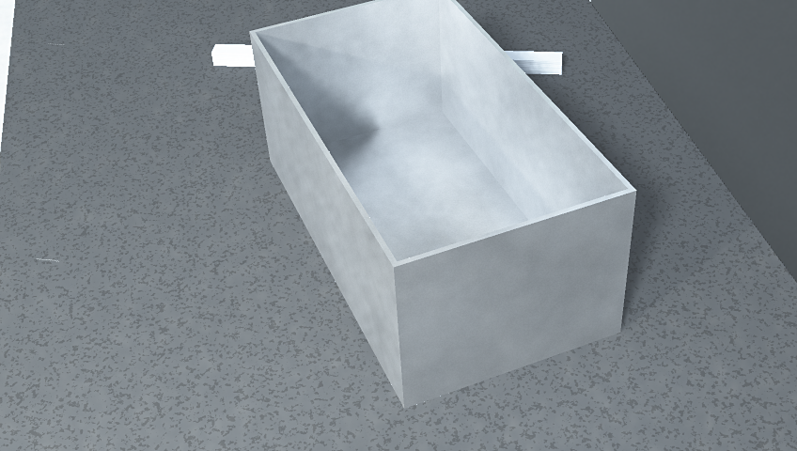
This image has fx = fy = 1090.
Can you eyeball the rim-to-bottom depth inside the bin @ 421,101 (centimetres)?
10.6
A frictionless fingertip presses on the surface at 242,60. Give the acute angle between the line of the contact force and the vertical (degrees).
90
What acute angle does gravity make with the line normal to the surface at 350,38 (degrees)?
90
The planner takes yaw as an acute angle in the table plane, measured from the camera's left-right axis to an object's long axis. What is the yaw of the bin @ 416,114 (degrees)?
68
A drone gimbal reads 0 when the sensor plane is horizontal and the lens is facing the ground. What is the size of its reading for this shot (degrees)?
50
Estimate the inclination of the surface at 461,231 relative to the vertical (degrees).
90
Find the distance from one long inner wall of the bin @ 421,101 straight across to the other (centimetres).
13.4
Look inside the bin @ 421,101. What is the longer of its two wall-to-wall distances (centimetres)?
25.2
